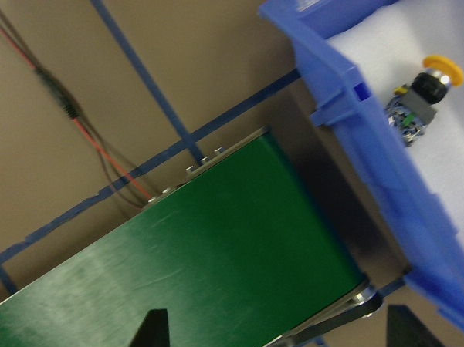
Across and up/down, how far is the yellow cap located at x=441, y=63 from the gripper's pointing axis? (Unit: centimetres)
right 14.9 cm, then up 14.3 cm
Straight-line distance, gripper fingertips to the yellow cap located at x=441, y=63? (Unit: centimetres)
25.8 cm
